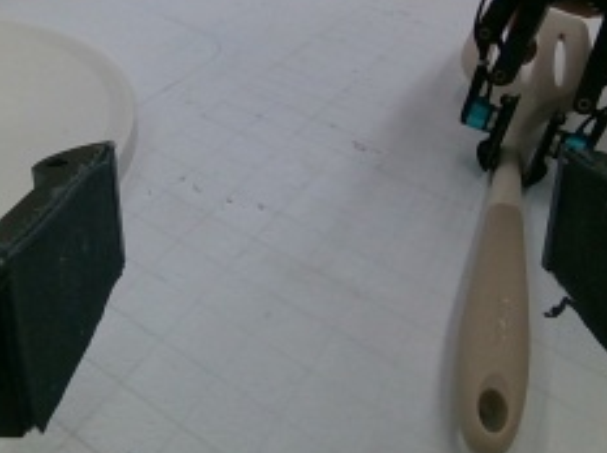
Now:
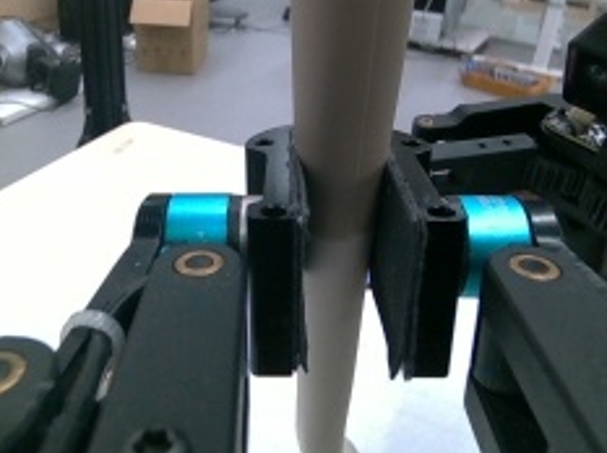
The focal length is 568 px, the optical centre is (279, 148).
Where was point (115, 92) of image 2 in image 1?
out of view
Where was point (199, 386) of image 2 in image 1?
on the gripper
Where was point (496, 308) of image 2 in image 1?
on the gripper
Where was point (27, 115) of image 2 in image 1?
out of view
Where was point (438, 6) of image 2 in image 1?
out of view
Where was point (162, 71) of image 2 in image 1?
out of view
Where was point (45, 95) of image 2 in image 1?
out of view
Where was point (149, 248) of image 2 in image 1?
on the gripper
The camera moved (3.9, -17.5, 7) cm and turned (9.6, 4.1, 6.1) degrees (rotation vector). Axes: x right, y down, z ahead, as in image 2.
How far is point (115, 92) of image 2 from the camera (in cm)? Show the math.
In image 1: out of view, so can't triangulate
Depth ~ 145.5 cm
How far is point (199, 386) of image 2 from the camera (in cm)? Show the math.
In image 1: it moves with the camera, so can't triangulate
Depth ~ 5.2 cm
